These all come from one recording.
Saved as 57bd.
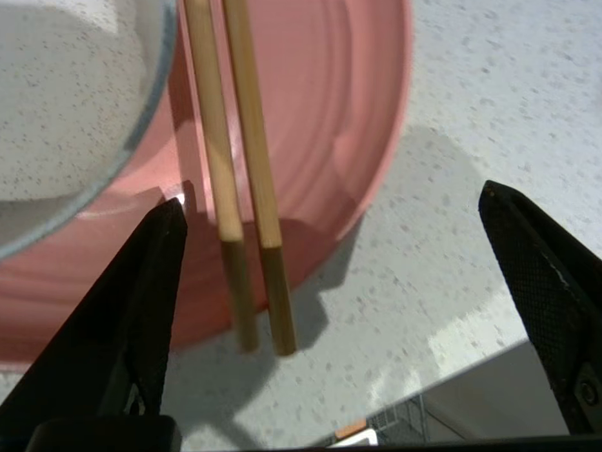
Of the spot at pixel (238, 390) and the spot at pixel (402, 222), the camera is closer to the spot at pixel (238, 390).
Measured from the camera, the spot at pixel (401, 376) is 183 mm away.
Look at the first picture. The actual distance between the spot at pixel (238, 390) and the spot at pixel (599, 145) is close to 224 mm.
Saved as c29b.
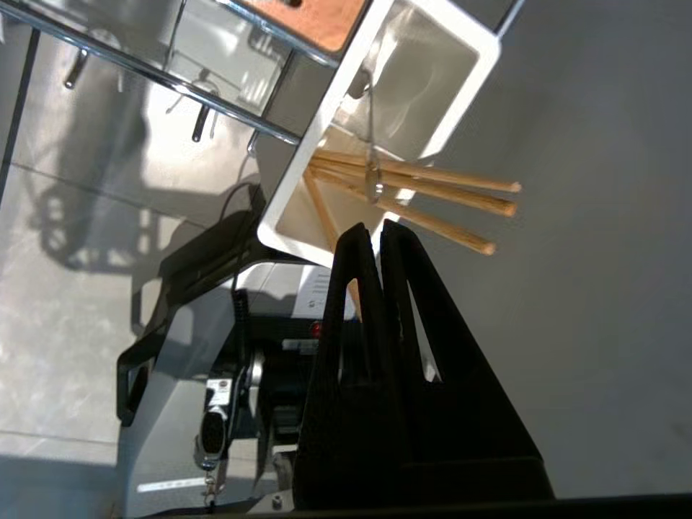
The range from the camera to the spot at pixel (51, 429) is 1021 mm.
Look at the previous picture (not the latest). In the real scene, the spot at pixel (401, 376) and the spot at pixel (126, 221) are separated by 131 mm, point to point.
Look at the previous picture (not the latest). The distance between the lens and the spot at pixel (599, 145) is 225 mm.
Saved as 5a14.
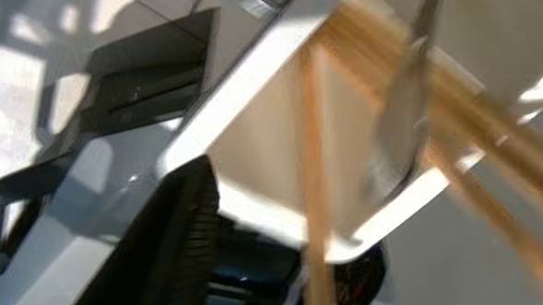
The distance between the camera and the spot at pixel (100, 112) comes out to 646 mm.
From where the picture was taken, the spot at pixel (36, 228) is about 704 mm away.
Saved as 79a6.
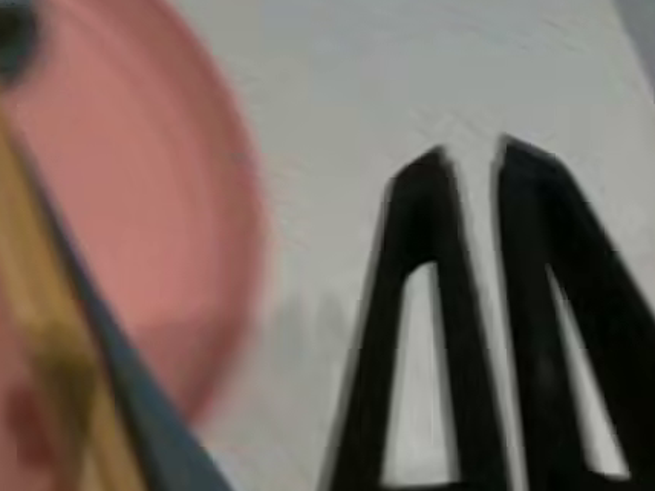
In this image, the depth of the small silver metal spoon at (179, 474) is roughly 223 mm.
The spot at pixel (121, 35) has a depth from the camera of 291 mm.
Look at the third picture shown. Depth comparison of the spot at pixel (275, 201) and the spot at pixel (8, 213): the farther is the spot at pixel (8, 213).
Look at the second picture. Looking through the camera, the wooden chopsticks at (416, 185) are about 270 mm away.
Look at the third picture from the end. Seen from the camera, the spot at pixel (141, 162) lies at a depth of 788 mm.
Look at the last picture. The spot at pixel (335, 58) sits 349 mm from the camera.
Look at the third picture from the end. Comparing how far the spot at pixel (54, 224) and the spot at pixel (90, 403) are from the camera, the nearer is the spot at pixel (54, 224).
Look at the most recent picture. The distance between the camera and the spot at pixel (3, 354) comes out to 250 mm.
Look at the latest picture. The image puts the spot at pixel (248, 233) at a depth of 268 mm.
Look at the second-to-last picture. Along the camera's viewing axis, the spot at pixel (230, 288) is 798 mm out.
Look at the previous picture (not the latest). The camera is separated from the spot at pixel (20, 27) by 810 mm.
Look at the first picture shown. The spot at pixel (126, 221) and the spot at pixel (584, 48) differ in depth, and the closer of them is the spot at pixel (126, 221).
